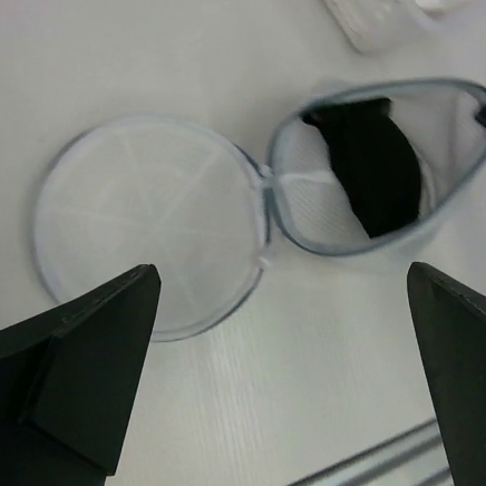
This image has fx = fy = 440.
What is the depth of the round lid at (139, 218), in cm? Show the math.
Real size: about 16.6 cm
Opposite edges: (44, 180), (262, 268)
Size in the image = sqrt((262 - 44)^2 + (268 - 180)^2) = 235 px
Depth = focal length * real size / size in the image = 440 * 16.6 / 235 = 31.1 cm
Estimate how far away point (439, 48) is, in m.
0.562
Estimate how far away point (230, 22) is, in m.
0.398
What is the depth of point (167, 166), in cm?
33.1
